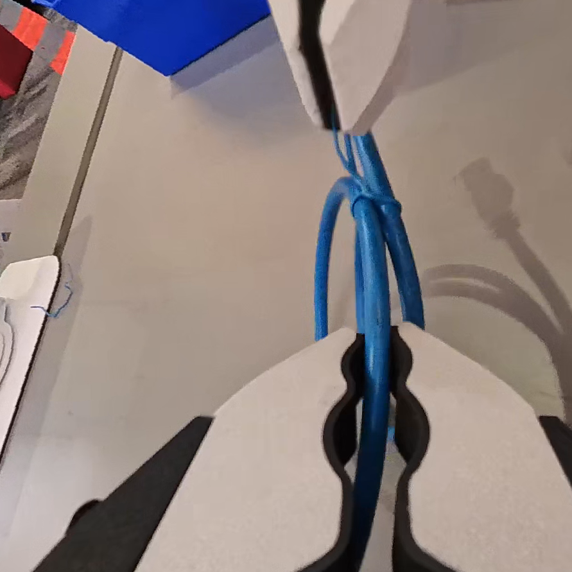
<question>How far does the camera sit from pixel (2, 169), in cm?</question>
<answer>Its depth is about 392.9 cm.</answer>
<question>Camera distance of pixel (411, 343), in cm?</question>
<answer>Roughly 11.2 cm.</answer>
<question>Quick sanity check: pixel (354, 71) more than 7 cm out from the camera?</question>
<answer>yep</answer>
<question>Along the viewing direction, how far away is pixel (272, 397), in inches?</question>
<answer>3.9 in or so.</answer>
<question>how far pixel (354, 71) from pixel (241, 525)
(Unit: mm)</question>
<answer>99 mm or so.</answer>
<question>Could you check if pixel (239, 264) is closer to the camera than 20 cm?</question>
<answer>nope</answer>
